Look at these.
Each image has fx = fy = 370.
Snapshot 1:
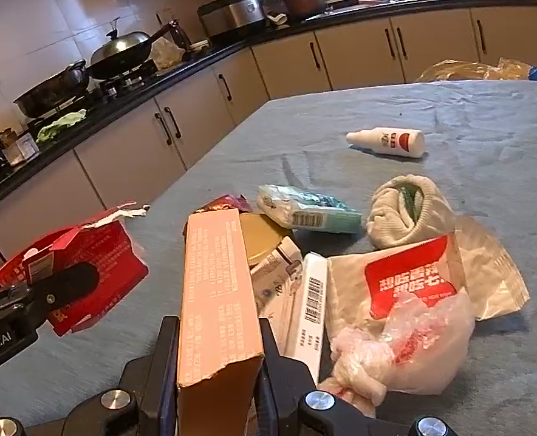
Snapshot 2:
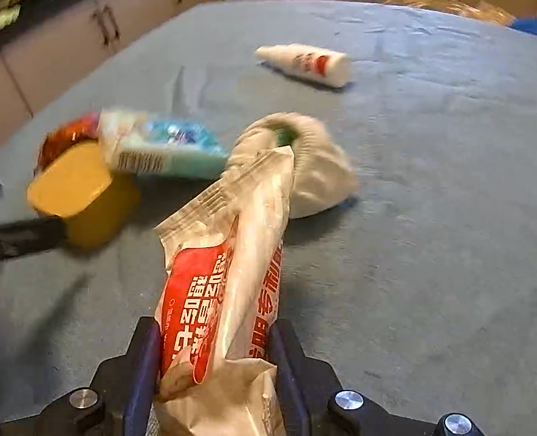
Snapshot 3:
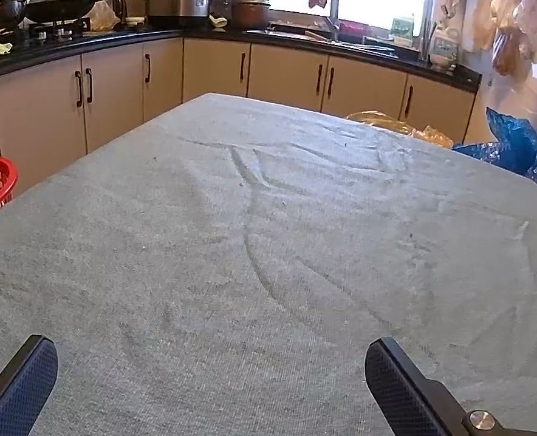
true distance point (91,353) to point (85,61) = 47.4 in
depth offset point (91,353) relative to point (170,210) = -5.6 in
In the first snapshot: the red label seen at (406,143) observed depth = 14.6 in
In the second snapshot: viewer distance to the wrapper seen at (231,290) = 4.2 in
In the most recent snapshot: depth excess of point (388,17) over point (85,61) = 33.3 in
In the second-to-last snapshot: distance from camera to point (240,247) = 4.5 in
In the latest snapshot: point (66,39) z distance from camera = 42.3 in
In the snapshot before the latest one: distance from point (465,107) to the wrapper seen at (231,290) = 9.6 in
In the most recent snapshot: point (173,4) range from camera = 62.5 in
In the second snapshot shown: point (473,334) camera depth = 5.4 in
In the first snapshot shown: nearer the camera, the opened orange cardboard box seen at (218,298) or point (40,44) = the opened orange cardboard box seen at (218,298)
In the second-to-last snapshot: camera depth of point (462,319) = 5.6 in
